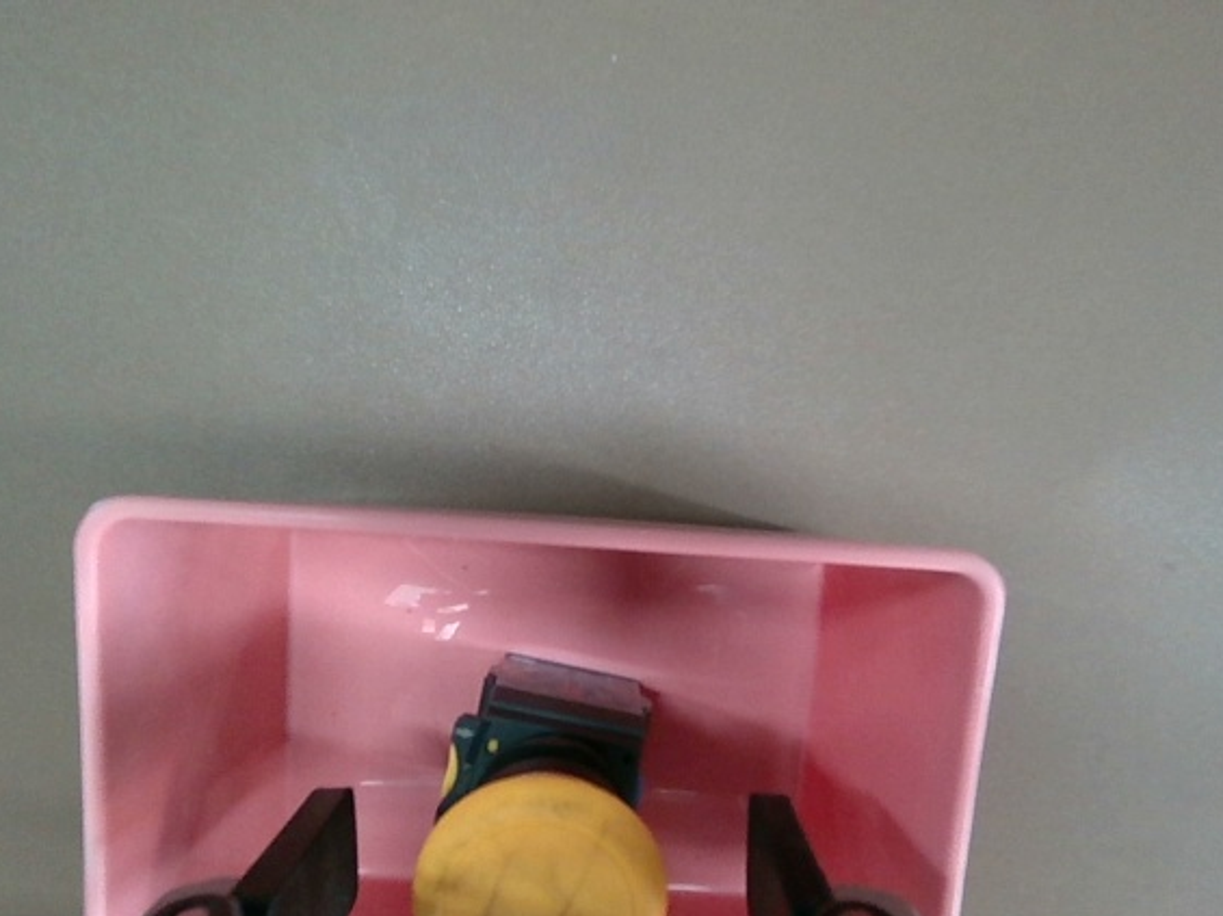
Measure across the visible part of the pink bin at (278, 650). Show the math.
Physical span ≈ 14.3 cm
Opposite edges: (86, 761), (972, 803)
Span in the image = √((972 − 86)² + (803 − 761)²) = 887 px
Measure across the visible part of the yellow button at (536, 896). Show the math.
Physical span ≈ 3.8 cm
Opposite edges: (414, 896), (665, 896)
Span in the image = 665 − 414 = 251 px
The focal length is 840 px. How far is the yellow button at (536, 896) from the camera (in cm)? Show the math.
Depth = focal length × physical span ÷ span in the image = 840 × 3.8 ÷ 251 = 12.7 cm
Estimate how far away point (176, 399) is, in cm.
19.1
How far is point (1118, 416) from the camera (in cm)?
20.0
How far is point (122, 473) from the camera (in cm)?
19.3
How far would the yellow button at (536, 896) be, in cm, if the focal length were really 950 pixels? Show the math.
Depth = focal length × physical span ÷ span in the image = 950 × 3.8 ÷ 251 = 14.4 cm
